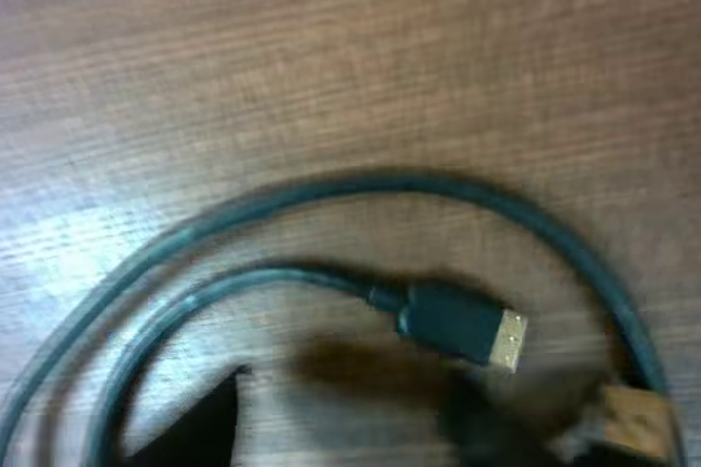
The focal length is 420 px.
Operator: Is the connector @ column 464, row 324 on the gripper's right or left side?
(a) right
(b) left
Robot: a
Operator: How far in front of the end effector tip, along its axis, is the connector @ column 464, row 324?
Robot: 0.7 cm
